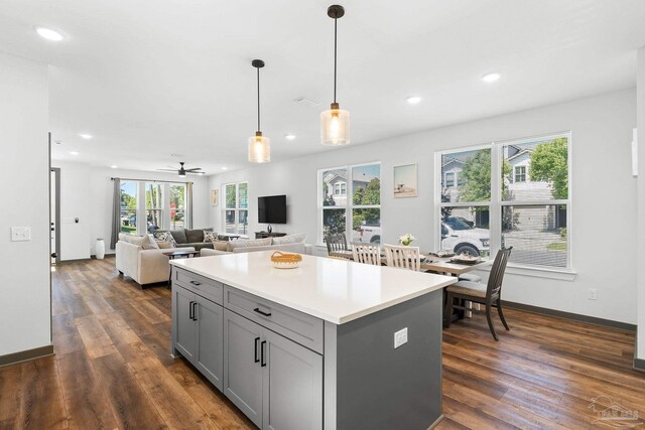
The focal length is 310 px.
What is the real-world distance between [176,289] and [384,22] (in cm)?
270

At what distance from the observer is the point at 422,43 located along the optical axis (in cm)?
246

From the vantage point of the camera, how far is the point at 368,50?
2570mm

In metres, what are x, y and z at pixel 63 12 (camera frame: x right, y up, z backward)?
(-1.71, 1.34, -2.08)

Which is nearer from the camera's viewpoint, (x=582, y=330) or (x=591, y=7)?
(x=591, y=7)

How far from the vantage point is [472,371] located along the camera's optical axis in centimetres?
260

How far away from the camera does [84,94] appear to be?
349 cm

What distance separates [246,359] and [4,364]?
2.35 m

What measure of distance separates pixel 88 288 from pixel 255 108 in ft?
14.2

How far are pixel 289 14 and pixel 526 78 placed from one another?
7.99 ft

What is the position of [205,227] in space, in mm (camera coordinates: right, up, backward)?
(-4165, -429, -11141)

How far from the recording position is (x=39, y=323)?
2.81m

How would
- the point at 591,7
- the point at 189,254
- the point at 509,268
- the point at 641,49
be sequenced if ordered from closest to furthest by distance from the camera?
the point at 591,7
the point at 641,49
the point at 509,268
the point at 189,254

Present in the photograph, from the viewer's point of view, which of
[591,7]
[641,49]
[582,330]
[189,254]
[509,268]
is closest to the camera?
[591,7]

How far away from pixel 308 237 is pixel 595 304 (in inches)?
197

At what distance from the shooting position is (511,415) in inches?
80.4

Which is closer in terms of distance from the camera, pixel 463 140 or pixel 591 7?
pixel 591 7

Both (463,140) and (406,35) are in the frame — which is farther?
(463,140)

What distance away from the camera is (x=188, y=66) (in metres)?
2.86

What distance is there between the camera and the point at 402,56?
2680 millimetres

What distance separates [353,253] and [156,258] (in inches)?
144

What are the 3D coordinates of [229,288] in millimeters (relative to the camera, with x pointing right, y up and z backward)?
(-616, -486, -2074)

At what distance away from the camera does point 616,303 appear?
11.4 ft
